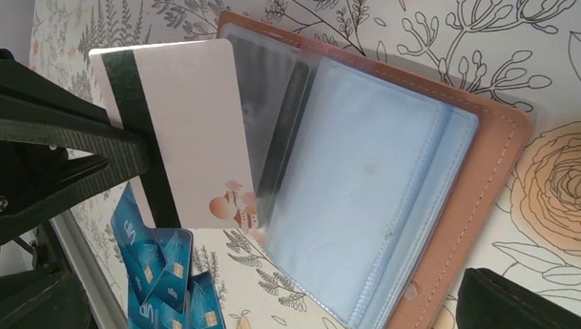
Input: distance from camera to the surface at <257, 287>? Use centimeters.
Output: 22 cm
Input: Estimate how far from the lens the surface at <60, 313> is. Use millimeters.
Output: 84 mm
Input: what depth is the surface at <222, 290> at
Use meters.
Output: 0.24 m
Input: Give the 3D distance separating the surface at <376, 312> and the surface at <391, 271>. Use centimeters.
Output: 2 cm
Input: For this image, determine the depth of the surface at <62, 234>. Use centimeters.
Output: 44 cm
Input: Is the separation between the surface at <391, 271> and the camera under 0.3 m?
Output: yes
